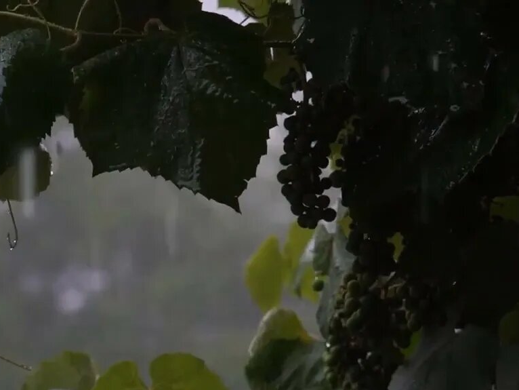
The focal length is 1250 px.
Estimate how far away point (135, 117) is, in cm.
78.1
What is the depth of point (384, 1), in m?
0.745
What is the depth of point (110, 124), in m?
0.786
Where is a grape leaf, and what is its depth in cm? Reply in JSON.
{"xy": [179, 108], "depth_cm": 77.2}
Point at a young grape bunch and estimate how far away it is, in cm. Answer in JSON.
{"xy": [312, 149], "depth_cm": 85.7}
